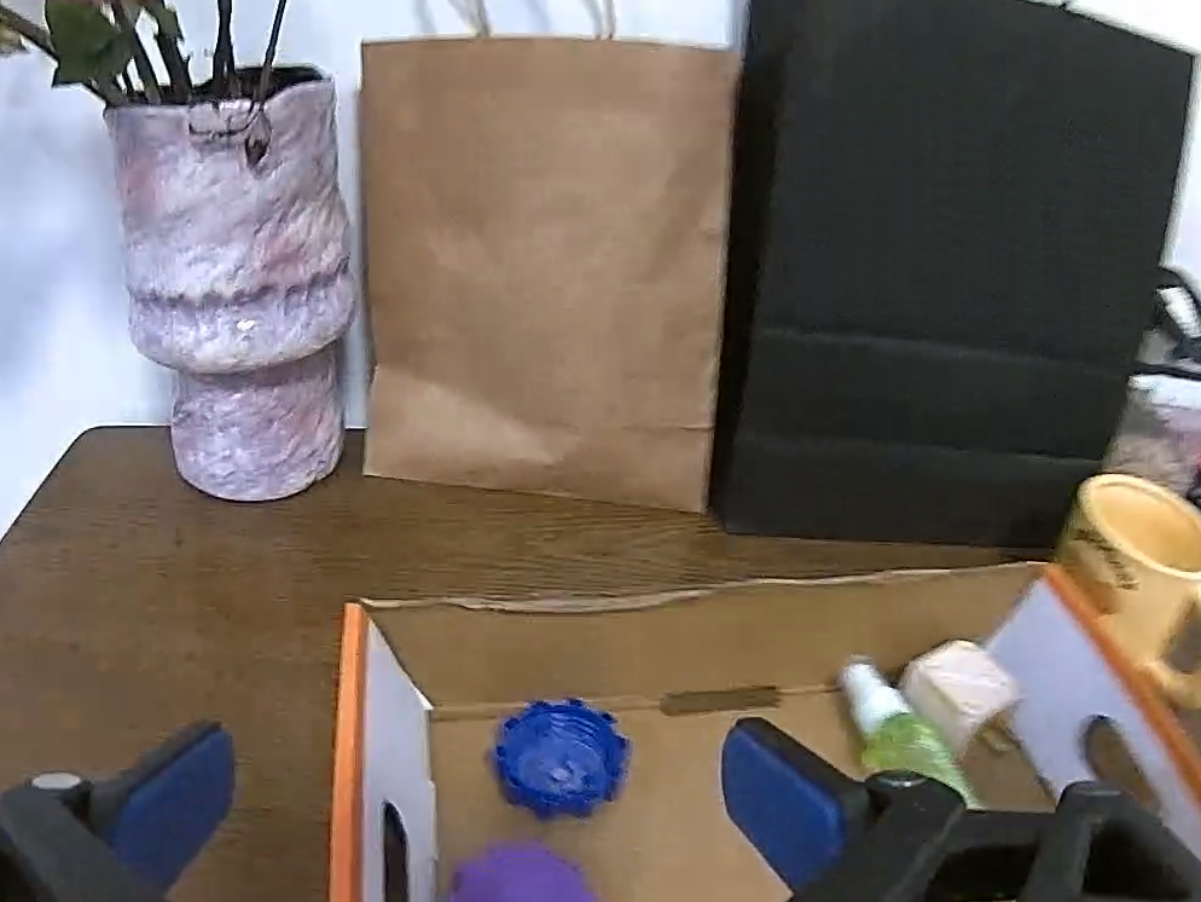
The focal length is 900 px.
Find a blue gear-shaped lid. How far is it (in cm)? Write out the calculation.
Location: (562, 753)
Opposite edges: (493, 758), (627, 758)
Size in the image = 627 - 493 = 134 px
Physical size ≈ 5.4 cm
Depth = focal length * physical size / size in the image = 900 * 5.4 / 134 = 36.3 cm
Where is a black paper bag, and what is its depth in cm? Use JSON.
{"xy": [958, 165], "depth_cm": 38.8}
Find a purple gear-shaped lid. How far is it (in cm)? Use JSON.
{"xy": [516, 901], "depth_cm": 29.8}
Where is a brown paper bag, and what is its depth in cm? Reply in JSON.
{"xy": [543, 180], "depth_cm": 46.3}
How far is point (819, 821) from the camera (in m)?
0.11
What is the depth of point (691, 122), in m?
0.44
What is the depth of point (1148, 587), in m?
0.37
